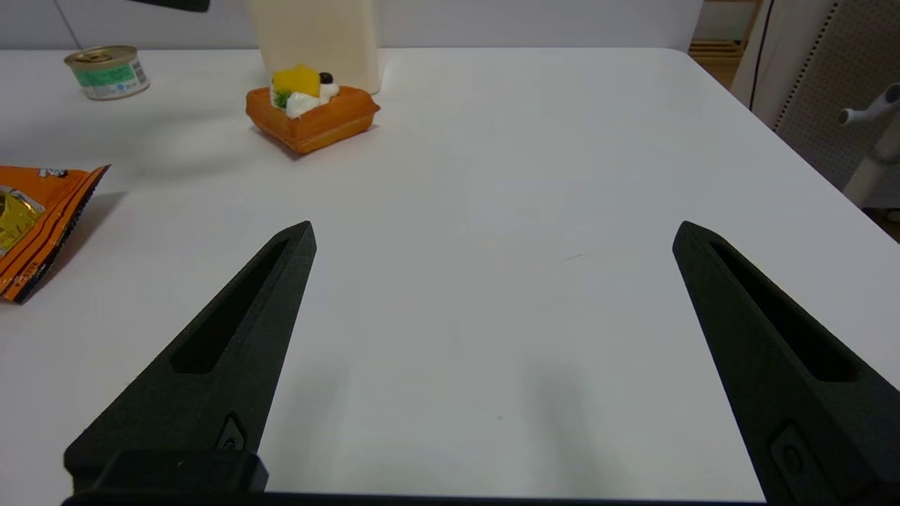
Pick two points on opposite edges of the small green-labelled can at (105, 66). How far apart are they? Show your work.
Physical size ≈ 5.8 cm
Opposite edges: (101, 46), (112, 99)
Apparent size = √((112 − 101)² + (99 − 46)²) = 54 px
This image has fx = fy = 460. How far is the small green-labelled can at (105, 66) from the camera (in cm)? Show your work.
Distance = focal length × physical size ÷ apparent size = 460 × 5.8 ÷ 54 = 49.4 cm
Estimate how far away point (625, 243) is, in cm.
30.1
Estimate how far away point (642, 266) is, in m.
0.285
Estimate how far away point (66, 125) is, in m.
0.428
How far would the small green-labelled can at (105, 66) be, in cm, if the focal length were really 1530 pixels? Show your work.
Distance = focal length × physical size ÷ apparent size = 1530 × 5.8 ÷ 54 = 164.3 cm
